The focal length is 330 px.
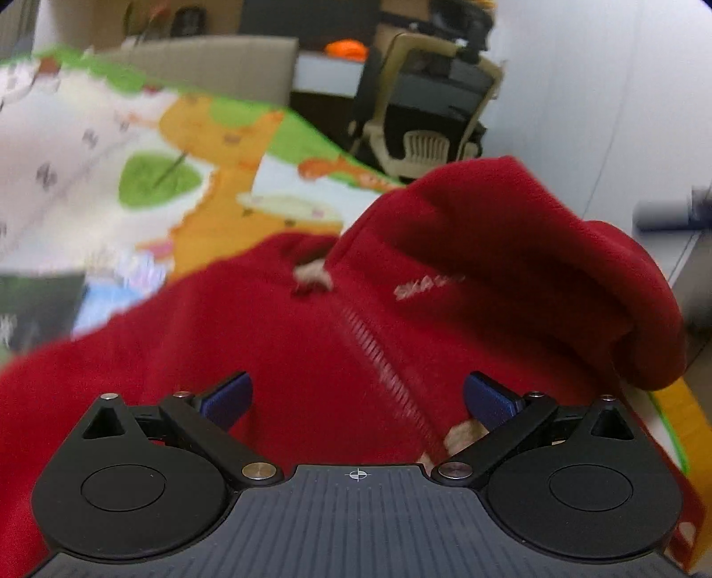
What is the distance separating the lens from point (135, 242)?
0.297 meters

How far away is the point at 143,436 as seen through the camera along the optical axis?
2.57 inches

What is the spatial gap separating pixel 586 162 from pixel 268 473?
3.780ft

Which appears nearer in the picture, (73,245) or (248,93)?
(73,245)

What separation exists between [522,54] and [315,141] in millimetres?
1113

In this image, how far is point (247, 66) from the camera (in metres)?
1.019

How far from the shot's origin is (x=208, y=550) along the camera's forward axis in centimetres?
3.8

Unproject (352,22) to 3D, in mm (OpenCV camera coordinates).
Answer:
(-26, -1369, 1253)

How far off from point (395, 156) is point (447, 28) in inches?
19.19

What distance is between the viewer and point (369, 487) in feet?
0.187

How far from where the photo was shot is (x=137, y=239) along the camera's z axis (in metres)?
0.300

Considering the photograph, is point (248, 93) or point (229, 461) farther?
point (248, 93)

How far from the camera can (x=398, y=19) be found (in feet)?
4.431

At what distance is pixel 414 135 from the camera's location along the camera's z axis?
41.15 inches

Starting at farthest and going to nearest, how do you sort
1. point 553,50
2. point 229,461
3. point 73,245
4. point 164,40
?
point 164,40 → point 553,50 → point 73,245 → point 229,461

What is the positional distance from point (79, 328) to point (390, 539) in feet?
0.875

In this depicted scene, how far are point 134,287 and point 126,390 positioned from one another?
123mm

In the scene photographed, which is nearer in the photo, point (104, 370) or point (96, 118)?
point (104, 370)

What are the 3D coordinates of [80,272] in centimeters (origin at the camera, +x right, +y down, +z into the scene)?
(-25.2, -2.1, 22.5)

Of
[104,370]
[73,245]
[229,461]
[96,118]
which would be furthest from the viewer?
[96,118]

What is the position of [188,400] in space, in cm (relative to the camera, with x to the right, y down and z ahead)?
(-5.2, 3.2, 9.0)

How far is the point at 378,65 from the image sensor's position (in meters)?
0.814
